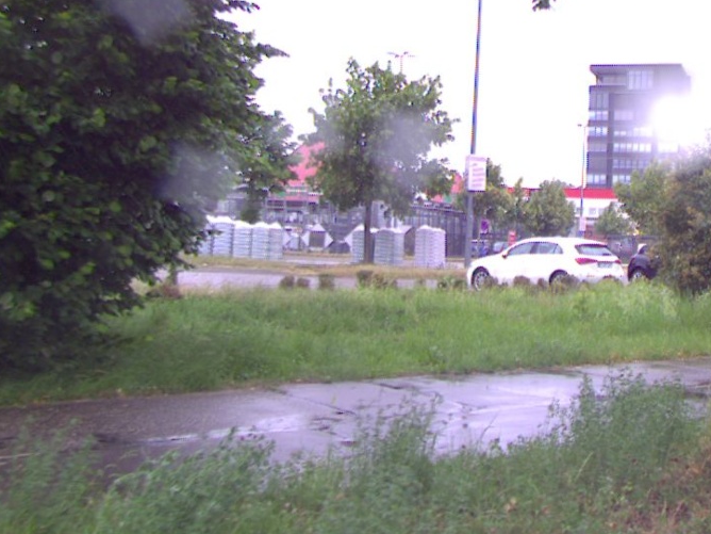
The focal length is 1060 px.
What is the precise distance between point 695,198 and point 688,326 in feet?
11.3

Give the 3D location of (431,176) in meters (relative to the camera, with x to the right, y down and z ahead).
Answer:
(2.80, -3.14, 38.05)

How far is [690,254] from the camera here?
58.0ft

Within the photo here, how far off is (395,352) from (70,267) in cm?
471

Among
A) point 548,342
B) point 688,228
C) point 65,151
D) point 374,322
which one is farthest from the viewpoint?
point 688,228

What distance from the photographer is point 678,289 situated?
17.2 meters

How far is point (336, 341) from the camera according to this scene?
12338 millimetres

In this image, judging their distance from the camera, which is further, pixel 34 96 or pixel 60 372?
pixel 60 372

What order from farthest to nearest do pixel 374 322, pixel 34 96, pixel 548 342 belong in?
pixel 374 322 → pixel 548 342 → pixel 34 96

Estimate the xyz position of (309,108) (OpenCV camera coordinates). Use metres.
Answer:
(-1.48, -5.18, 36.46)

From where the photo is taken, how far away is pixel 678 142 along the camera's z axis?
17902 mm

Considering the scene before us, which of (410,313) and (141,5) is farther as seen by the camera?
(410,313)

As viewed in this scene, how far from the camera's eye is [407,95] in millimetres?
36812

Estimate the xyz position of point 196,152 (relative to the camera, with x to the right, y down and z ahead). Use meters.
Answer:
(-1.50, -1.07, 10.56)

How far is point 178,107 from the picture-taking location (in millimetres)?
9565

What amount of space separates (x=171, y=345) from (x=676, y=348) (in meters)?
6.71

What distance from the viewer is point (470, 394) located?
9594 millimetres

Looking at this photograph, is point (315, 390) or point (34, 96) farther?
point (315, 390)

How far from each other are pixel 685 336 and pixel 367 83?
81.9 ft

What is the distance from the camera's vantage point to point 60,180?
884 cm

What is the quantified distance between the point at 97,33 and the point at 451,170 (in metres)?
29.1

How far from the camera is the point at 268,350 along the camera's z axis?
1160 cm

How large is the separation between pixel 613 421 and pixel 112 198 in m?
4.73
